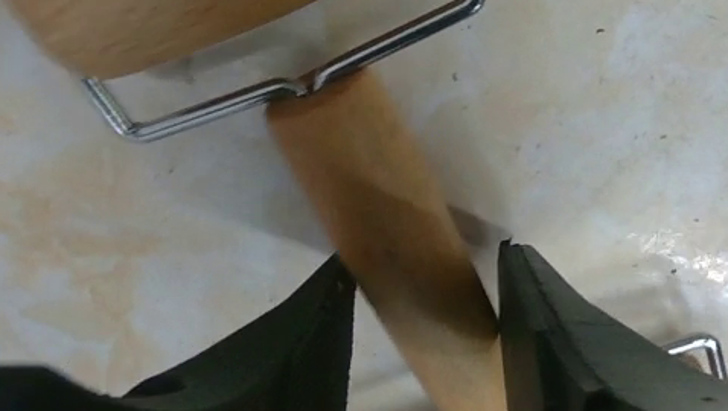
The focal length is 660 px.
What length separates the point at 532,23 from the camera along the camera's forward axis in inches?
4.80

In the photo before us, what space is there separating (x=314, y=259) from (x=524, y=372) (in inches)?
2.43

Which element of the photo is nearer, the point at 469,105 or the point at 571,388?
the point at 571,388

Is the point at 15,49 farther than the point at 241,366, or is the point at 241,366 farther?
the point at 15,49

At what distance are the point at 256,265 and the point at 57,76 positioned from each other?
0.189ft

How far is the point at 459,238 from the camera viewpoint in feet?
0.450

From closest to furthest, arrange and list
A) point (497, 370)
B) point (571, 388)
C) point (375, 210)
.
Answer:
point (571, 388)
point (375, 210)
point (497, 370)

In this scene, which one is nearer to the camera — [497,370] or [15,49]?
[15,49]

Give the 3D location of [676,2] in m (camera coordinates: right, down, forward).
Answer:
(0.060, -0.039, 0.118)

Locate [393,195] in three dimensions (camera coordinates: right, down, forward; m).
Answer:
(0.006, -0.002, 0.124)

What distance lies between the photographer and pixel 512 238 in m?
0.152

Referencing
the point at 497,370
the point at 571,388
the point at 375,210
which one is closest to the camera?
the point at 571,388

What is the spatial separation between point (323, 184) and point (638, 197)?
7.3 cm

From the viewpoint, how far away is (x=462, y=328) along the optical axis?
0.140 meters

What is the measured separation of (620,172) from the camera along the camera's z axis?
0.141 meters

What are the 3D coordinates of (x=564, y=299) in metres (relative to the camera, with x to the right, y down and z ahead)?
(0.035, 0.016, 0.113)

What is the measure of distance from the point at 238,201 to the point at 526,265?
6.3cm

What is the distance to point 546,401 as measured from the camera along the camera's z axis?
9.1 cm

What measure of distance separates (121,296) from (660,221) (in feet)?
0.422

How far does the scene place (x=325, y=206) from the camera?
0.419 feet

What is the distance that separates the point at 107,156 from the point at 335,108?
5.4cm

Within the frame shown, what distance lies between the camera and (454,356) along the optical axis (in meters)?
0.142

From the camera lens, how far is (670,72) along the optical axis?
0.415 feet
